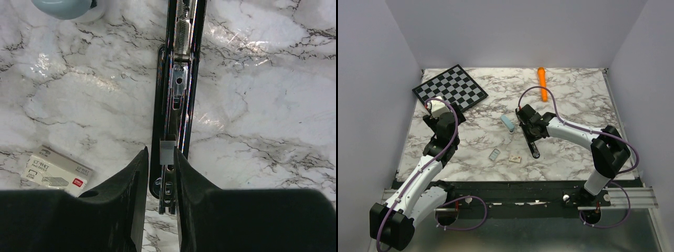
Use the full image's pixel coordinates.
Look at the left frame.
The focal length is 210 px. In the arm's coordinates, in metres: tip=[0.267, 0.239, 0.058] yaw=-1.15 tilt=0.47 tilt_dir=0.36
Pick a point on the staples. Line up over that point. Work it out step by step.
Staples: at (167, 150)
Spot straight below the gripper: (160, 145)
Gap right in the picture ≈ 0.005 m
Gap up in the picture ≈ -0.004 m
Picture right, in the arm's axes = (cos(yaw), sin(yaw)) = (cos(-1.15), sin(-1.15)) = (0.408, -0.913)
Picture up, in the arm's axes = (-sin(yaw), cos(yaw)) = (0.913, 0.408)
Move = gap right × picture right + gap up × picture up = 0.005 × (0.408, -0.913) + (-0.004) × (0.913, 0.408) = (-0.002, -0.006) m
New position = tip + move = (0.267, 0.239) + (-0.002, -0.006) = (0.265, 0.233) m
Length of the move = √((-0.002)² + (-0.006)²) = 0.006 m
Lined up to begin with (within 0.02 m)? 0.006 < 0.02, so yes
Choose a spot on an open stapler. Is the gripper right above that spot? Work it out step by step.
Open stapler: at (181, 89)
Spot straight below the gripper: (160, 145)
Gap right in the picture ≈ 0.015 m
Gap up in the picture ≈ 0.044 m
Picture right, in the arm's axes = (cos(yaw), sin(yaw)) = (cos(-1.15), sin(-1.15)) = (0.408, -0.913)
Picture up, in the arm's axes = (-sin(yaw), cos(yaw)) = (0.913, 0.408)
Move = gap right × picture right + gap up × picture up = 0.015 × (0.408, -0.913) + 0.044 × (0.913, 0.408) = (0.046, 0.004) m
New position = tip + move = (0.267, 0.239) + (0.046, 0.004) = (0.313, 0.243) m
Length of the move = √(0.046² + 0.004²) = 0.046 m
Lined up (within 0.02 m)? 0.046 ≥ 0.02, so no
